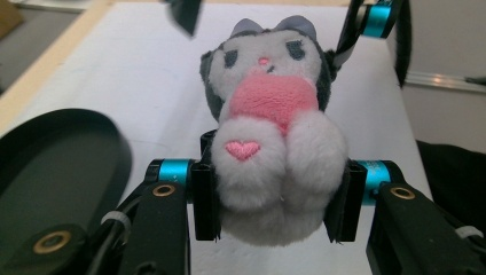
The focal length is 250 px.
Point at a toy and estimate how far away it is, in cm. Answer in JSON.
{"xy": [279, 149], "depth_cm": 7.2}
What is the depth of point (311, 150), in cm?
7.1
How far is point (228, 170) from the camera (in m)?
0.073
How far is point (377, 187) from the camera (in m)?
0.079
